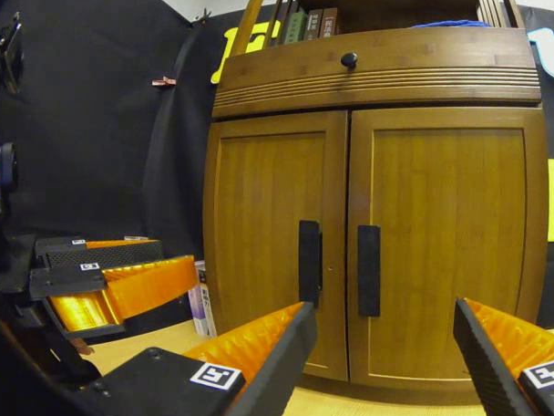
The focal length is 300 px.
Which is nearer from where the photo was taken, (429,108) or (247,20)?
(429,108)

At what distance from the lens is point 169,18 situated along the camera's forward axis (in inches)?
38.40

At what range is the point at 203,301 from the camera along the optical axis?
712 mm

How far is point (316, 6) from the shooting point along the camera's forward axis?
75.6 centimetres

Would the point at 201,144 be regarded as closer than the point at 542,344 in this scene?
No

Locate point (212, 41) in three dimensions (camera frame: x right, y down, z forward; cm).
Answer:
(-34.8, -77.4, 107.3)

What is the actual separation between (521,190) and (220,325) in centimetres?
60.1

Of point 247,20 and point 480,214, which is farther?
point 247,20

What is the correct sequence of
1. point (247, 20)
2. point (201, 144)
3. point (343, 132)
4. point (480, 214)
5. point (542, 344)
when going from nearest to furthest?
point (542, 344) < point (480, 214) < point (343, 132) < point (247, 20) < point (201, 144)

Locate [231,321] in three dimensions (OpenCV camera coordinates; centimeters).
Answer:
(-10.7, 25.2, 54.5)

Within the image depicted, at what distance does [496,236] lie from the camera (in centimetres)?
29.5

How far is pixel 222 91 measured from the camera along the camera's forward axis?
0.53 metres

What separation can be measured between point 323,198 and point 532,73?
0.38m

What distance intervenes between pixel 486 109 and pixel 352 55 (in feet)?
0.73

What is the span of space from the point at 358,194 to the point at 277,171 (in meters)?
0.14

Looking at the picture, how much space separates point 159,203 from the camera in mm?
1087

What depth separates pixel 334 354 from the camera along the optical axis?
0.44 m

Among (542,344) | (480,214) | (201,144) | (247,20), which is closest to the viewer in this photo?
(542,344)

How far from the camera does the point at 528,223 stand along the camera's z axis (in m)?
0.27

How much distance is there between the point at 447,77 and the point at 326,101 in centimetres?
18.8

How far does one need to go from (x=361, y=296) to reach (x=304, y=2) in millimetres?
962

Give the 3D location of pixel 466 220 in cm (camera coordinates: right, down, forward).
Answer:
(23.9, 2.4, 31.7)

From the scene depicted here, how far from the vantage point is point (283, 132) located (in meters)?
0.46
